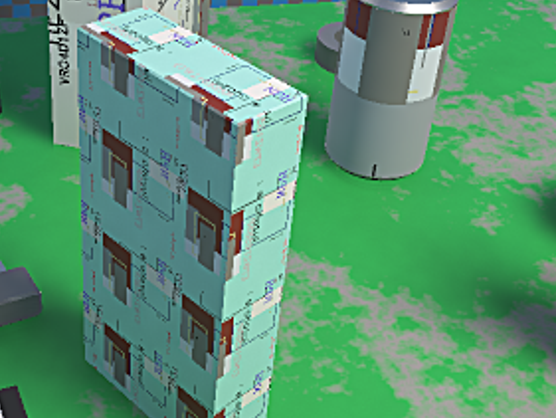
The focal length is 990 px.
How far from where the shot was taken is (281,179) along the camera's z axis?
14.56 inches

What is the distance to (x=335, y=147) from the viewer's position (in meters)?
0.642

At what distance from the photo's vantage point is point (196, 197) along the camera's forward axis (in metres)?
0.368

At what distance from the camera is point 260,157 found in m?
0.353

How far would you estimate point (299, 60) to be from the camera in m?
0.770

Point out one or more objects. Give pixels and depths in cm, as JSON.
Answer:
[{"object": "can", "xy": [388, 70], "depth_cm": 59.3}]

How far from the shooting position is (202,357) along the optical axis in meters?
0.406
